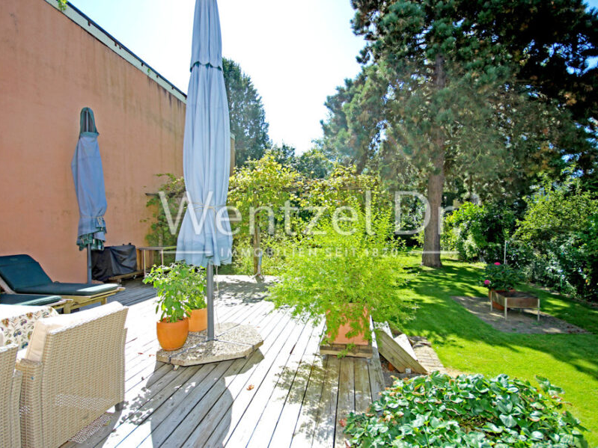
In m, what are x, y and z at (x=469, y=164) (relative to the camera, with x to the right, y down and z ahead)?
(4.94, -1.71, 9.46)

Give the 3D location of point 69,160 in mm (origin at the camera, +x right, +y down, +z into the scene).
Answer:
(-4039, -1123, 6014)

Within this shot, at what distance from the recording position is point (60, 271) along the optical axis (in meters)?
5.99

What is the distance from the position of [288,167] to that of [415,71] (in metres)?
5.35

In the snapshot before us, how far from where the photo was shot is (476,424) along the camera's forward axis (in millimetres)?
1254

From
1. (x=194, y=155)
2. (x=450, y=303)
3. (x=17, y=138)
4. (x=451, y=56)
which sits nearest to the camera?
(x=194, y=155)

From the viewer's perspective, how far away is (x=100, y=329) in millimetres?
2093

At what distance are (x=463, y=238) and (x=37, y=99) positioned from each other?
12819 millimetres

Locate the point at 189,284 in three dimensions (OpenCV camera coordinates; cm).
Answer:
(-103, 57, 317)

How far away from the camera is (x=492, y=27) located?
9.04 m

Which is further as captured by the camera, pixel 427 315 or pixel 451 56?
pixel 451 56

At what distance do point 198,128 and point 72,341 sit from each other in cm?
195

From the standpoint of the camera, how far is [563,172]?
29.4ft

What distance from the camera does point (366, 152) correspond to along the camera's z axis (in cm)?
1148

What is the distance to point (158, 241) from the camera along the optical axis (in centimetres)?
848

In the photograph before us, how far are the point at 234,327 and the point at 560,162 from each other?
987 cm

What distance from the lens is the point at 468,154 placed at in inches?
363

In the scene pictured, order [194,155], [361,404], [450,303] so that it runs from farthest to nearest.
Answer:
1. [450,303]
2. [194,155]
3. [361,404]

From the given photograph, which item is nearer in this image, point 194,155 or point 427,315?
point 194,155

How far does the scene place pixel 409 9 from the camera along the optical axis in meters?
8.85

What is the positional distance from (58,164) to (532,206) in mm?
10417

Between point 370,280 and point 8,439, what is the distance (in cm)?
241
